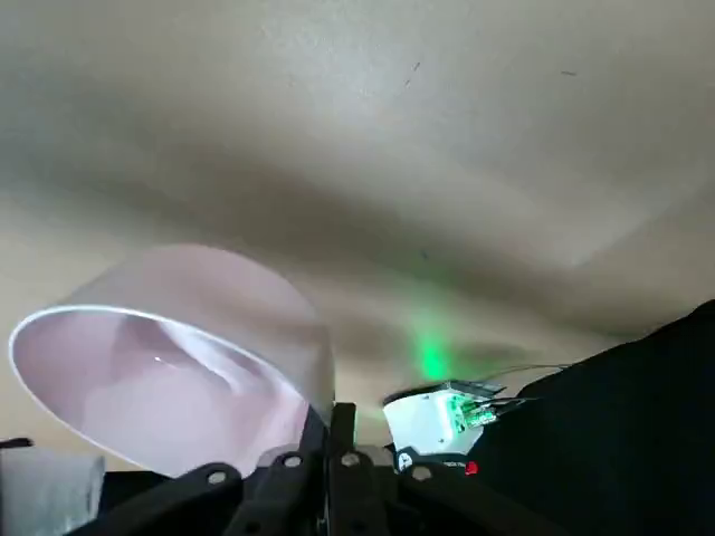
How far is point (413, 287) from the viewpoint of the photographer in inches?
19.13

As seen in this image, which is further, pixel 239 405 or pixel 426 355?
pixel 426 355

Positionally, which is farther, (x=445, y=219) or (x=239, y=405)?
(x=445, y=219)

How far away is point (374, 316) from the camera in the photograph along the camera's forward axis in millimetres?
534

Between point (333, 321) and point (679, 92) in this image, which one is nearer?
point (679, 92)

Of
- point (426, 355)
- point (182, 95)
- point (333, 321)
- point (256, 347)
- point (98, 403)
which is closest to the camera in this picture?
point (256, 347)

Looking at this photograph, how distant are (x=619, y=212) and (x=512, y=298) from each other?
16.4 cm

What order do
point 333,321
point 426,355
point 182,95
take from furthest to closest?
point 426,355 → point 333,321 → point 182,95

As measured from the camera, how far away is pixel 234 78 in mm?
259

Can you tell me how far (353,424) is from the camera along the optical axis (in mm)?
138

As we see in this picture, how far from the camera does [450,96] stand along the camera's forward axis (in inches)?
11.29

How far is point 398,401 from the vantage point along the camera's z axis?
79.3 cm

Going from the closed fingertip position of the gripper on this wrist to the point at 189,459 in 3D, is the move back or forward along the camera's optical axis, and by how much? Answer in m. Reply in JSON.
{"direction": "forward", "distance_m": 0.046}

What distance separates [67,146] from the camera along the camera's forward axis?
0.930 ft

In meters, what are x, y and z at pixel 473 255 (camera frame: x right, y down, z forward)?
(0.118, -0.015, 0.446)

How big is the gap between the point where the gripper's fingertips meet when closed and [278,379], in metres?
0.067

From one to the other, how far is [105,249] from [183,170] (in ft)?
0.405

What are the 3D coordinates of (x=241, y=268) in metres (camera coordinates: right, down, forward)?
(-0.043, -0.001, 0.158)

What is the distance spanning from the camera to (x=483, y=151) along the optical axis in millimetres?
330

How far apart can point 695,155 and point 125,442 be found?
458 mm

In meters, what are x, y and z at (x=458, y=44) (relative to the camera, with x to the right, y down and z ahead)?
(0.060, -0.135, 0.258)

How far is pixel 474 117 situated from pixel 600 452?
2.090ft

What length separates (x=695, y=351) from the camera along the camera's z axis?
0.644 meters

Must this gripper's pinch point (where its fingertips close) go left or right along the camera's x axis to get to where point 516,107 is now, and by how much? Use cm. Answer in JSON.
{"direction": "right", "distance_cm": 11.9}

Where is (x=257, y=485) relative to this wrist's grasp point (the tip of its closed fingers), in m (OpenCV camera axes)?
(-0.015, -0.004, -0.054)

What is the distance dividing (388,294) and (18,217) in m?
0.343

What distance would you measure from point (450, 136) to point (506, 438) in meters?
0.686
